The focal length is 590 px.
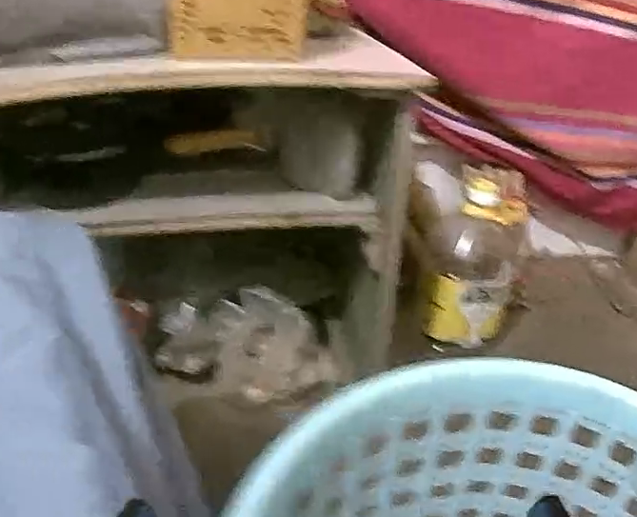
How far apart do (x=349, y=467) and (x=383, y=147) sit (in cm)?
53.0

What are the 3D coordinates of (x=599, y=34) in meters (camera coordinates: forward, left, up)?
(1.017, -0.548, 0.466)

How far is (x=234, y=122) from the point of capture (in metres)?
0.853

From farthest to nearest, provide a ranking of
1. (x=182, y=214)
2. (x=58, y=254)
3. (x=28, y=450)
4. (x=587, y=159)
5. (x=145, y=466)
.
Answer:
(x=587, y=159), (x=182, y=214), (x=58, y=254), (x=145, y=466), (x=28, y=450)

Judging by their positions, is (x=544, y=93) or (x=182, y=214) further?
(x=544, y=93)

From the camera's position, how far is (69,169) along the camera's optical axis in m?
0.719

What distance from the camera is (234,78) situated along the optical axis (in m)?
0.610

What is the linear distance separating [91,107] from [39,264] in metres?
0.442

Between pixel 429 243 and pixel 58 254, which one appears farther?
pixel 429 243

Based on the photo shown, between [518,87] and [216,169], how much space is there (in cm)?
61.2

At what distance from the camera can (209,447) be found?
0.852 meters

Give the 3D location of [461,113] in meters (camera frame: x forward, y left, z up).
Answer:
(1.109, -0.276, 0.290)

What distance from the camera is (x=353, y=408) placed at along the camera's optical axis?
0.784 feet

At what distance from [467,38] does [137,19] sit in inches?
23.60

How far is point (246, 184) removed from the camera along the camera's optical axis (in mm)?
807

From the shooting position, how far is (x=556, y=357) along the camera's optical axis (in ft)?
3.617

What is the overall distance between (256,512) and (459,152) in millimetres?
1080

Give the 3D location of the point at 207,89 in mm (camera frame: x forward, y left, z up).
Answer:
(828, 162, 252)

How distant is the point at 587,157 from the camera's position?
1165 mm

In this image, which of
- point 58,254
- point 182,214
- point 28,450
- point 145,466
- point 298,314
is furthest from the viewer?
point 298,314

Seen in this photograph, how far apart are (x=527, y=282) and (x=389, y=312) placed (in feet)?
2.165

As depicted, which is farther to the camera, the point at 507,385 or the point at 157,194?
the point at 157,194

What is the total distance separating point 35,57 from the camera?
659mm
